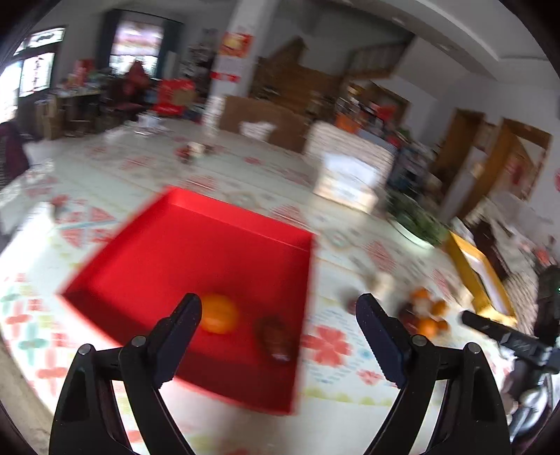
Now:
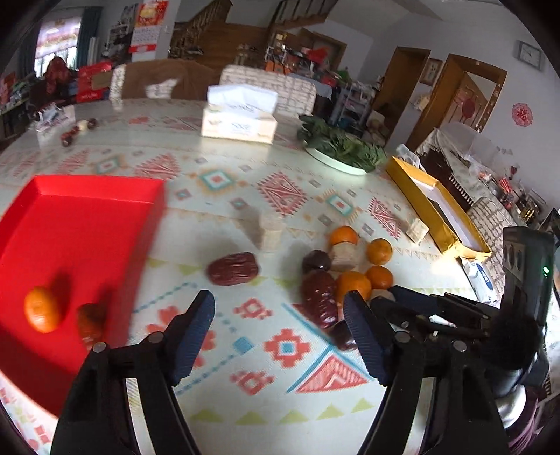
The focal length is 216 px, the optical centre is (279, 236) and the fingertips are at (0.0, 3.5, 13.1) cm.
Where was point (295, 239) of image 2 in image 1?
[391, 292]
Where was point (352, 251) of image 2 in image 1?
[427, 305]
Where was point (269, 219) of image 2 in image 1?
[385, 277]
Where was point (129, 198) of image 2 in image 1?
[282, 240]
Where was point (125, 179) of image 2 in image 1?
[279, 223]
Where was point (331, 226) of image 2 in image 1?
[410, 286]
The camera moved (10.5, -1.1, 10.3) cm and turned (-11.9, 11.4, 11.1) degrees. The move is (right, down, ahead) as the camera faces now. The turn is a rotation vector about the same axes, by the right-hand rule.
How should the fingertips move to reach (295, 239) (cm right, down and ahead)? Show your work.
Same point in image 1: (391, 292)
Lens distortion: too large to triangulate
Estimated depth ≈ 24.2 cm
Right of the camera = (x − centre x) × depth ÷ focal length = (295 − 279) × 24.2 ÷ 216 = 1.8 cm
Down from the camera = (y − centre y) × depth ÷ focal length = (239 − 236) × 24.2 ÷ 216 = 0.3 cm
From the fingertips = (right, down, depth) − fingertips = (1.8, 0.3, 24.2) − (0.0, 3.5, 13.1) = (1.8, -3.2, 11.1) cm
If I closed now, would that point be between the fingertips? no
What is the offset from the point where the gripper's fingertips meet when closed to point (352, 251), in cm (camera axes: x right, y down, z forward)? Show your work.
Same point in image 1: (427, 305)
Lens distortion: too large to triangulate
Estimated depth ≈ 21.3 cm
Right of the camera ≈ 7.5 cm
Down from the camera ≈ 1.6 cm
From the fingertips = (right, down, depth) − fingertips = (7.5, 1.6, 21.3) − (0.0, 3.5, 13.1) = (7.5, -1.9, 8.2) cm
If I closed now, would that point be between the fingertips? no
